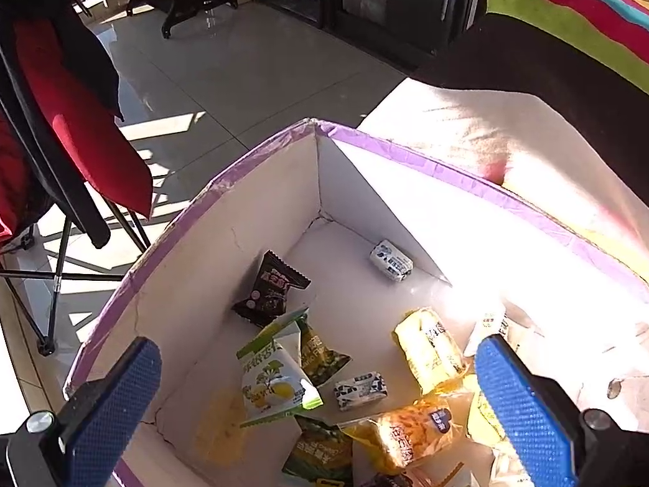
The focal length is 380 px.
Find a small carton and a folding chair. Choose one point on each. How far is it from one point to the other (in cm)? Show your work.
Small carton: pixel (391, 260), depth ≈ 31.1 cm
Folding chair: pixel (61, 273), depth ≈ 59.5 cm
Gap across the image ≈ 54.3 cm
Depth gap = 59.5 − 31.1 = 28.4 cm
Straight-line distance = √(gap across the image² + depth gap²) = √(54.3² + 28.4²) = 61.3 cm
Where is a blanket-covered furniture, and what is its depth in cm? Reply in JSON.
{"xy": [633, 85], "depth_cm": 10.3}
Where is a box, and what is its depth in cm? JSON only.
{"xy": [222, 191], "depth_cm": 23.8}
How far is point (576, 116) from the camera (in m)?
0.13
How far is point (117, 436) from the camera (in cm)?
7.3
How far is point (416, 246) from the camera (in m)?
0.31
